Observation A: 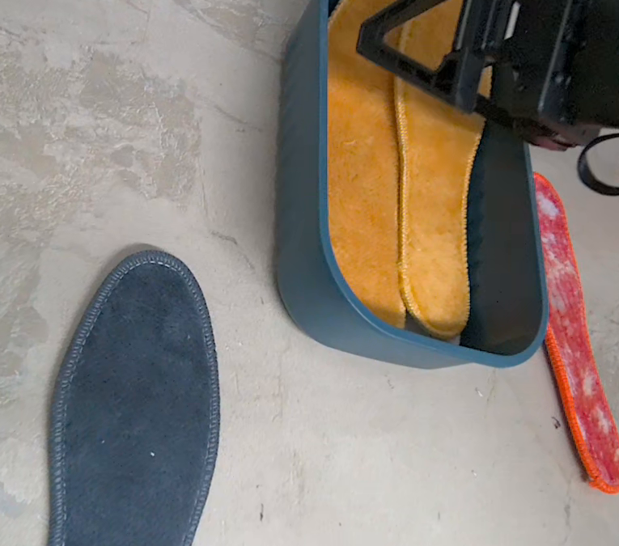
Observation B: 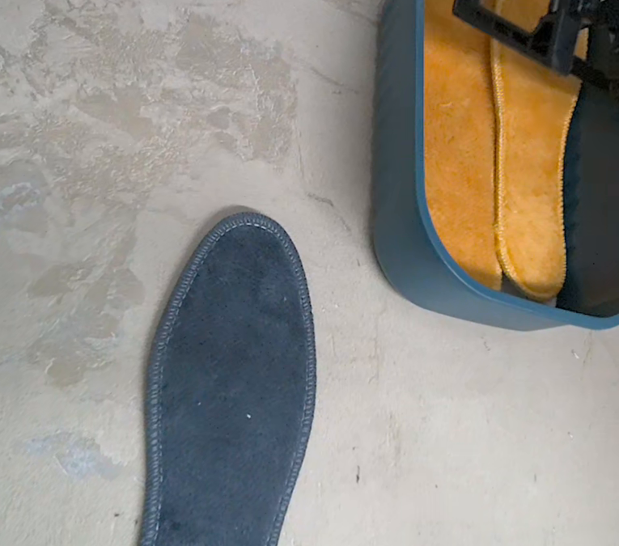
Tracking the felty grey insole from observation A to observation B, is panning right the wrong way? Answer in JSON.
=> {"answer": "no"}
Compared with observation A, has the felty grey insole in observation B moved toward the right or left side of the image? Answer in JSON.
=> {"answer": "right"}
